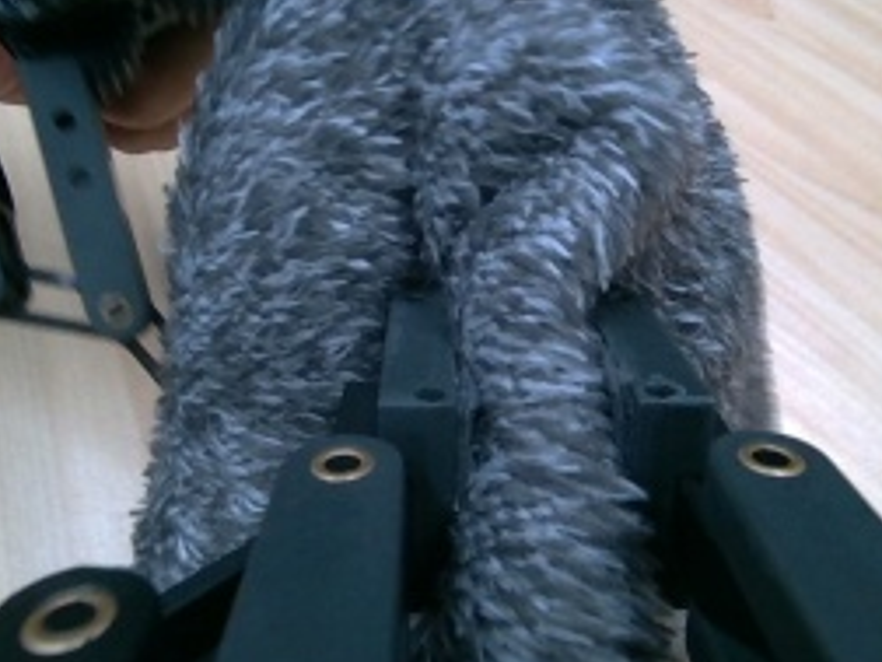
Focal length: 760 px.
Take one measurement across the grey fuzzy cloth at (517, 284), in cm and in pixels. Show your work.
Physical size ~ 8.5 cm
Edges: (172, 247), (761, 311)
Apparent size = sqrt((761 - 172)**2 + (311 - 247)**2) = 592 px
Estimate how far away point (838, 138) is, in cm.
31.3
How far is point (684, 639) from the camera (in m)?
0.076
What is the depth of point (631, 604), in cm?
7.4
